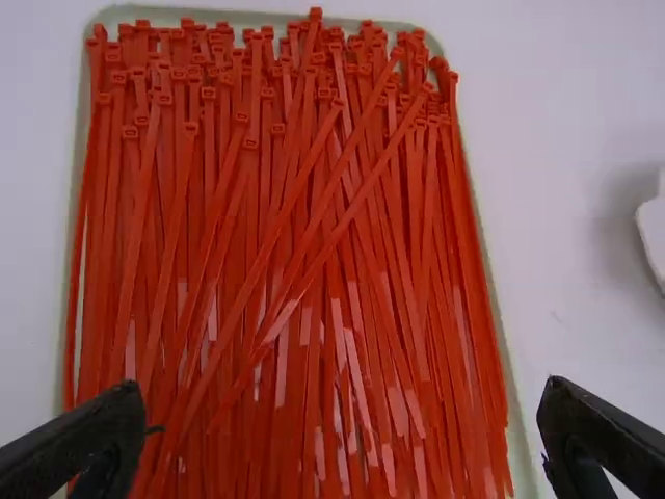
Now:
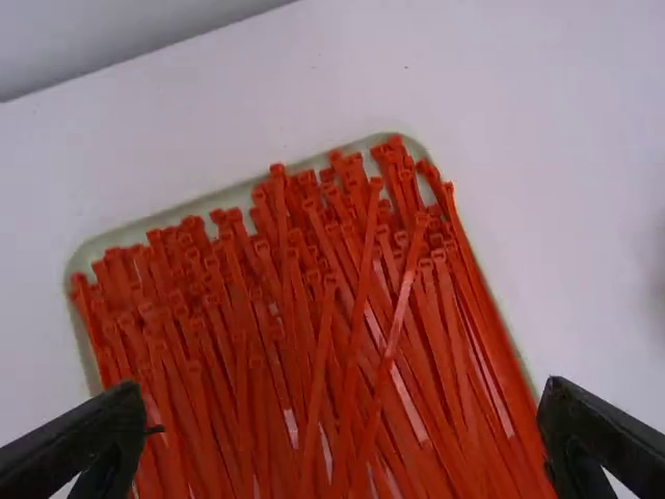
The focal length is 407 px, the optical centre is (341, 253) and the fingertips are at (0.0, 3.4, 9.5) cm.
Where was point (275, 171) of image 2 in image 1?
[315, 12]
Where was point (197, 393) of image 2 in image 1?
[186, 151]
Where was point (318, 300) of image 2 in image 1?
[321, 116]
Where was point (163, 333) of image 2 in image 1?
[171, 91]
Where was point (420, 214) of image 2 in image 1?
[425, 88]
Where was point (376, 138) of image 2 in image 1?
[403, 26]
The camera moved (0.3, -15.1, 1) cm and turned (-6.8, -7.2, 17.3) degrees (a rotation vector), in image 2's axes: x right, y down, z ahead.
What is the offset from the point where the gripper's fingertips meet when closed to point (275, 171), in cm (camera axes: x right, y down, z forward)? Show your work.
In image 1: (315, 12)
Lens distortion: small
Without the rotation = (315, 12) rotated by (6.8, 7.2, -17.3) degrees = (282, -42)
Disparity in y = -42 − 171 = -213 px
Pixels from centre = -42 − 253 = -295 px
Depth = (focal length × move down − pixels from centre × move ahead) / disparity = (407 × (-15.1) − (-295) × 1) / (-213) = (-6145.7 − (-295)) / (-213) = -5850.7 / (-213) = 27.5 cm
Right of the camera = (x − centre x) × depth / focal length = (275 − 341) × 27.5 / 407 = -4.5 cm
Down from the camera = (y − centre y) × depth / focal length = (171 − 253) × 27.5 / 407 = -5.5 cm
From the fingertips = (right, down, depth) − fingertips = (-4.5, -5.5, 27.5) − (0.0, 3.4, 9.5) = (-4.5, -8.9, 18.0) cm
Between the fingers? no
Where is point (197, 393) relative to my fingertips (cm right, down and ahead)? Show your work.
In image 1: (186, 151)
Lens distortion: small
Without the rotation = (186, 151) rotated by (6.8, 7.2, -17.3) degrees = (208, 148)
Disparity in y = 148 − 393 = -245 px
Pixels from centre = 148 − 253 = -105 px
Depth = (focal length × move down − pixels from centre × move ahead) / disparity = (407 × (-15.1) − (-105) × 1) / (-245) = (-6145.7 − (-105)) / (-245) = -6040.7 / (-245) = 24.7 cm
Right of the camera = (x − centre x) × depth / focal length = (197 − 341) × 24.7 / 407 = -8.7 cm
Down from the camera = (y − centre y) × depth / focal length = (393 − 253) × 24.7 / 407 = 8.5 cm
From the fingertips = (right, down, depth) − fingertips = (-8.7, 8.5, 24.7) − (0.0, 3.4, 9.5) = (-8.7, 5.1, 15.2) cm
Between the fingers? no
